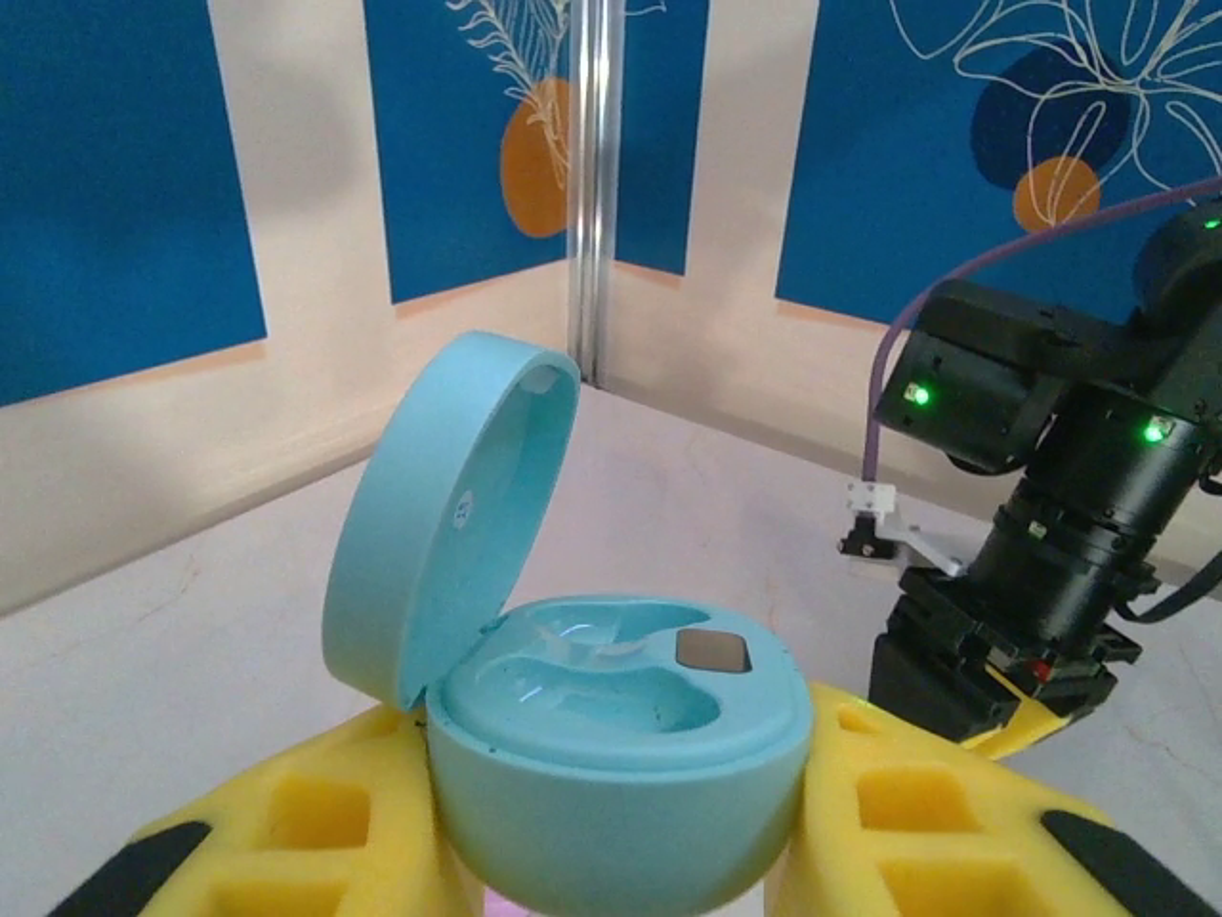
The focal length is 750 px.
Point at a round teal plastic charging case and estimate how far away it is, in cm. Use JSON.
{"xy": [621, 736], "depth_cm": 6.4}
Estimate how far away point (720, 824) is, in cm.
6.3
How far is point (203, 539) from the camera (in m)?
0.578
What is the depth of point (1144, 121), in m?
0.547
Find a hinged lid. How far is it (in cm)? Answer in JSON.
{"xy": [455, 486], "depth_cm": 6.4}
